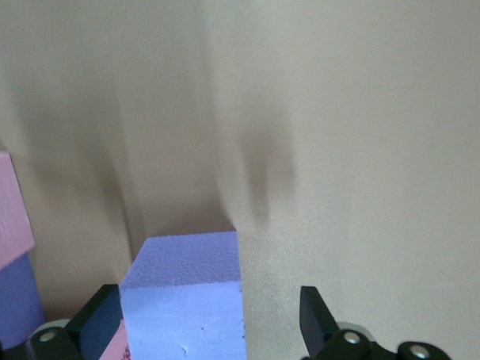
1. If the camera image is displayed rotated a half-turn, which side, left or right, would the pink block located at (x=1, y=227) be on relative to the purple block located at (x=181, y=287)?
Right.
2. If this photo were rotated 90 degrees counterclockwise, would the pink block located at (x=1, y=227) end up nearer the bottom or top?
Bottom.
